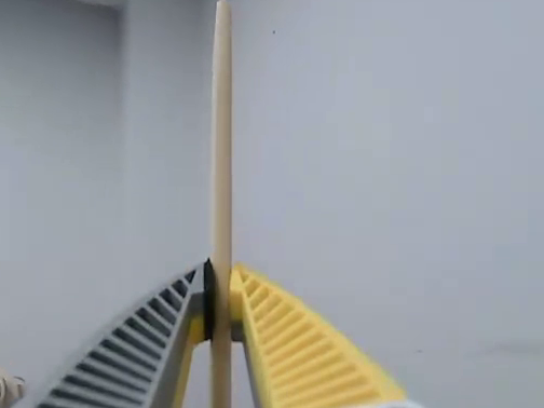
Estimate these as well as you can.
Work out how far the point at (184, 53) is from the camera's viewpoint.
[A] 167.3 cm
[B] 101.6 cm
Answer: A
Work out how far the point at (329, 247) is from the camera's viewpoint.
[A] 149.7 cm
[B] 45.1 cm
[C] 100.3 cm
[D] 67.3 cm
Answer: C
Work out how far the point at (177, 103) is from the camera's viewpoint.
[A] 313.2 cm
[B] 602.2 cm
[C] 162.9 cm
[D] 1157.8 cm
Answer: C
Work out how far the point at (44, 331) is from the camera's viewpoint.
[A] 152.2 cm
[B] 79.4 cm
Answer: A
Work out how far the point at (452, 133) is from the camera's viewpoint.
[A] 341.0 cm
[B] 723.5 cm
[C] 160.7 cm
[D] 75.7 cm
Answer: D
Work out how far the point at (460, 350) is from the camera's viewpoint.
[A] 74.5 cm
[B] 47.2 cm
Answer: A
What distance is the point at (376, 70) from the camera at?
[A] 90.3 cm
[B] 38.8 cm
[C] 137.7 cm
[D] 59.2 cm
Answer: A
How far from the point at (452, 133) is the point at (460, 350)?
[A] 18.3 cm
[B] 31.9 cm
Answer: B
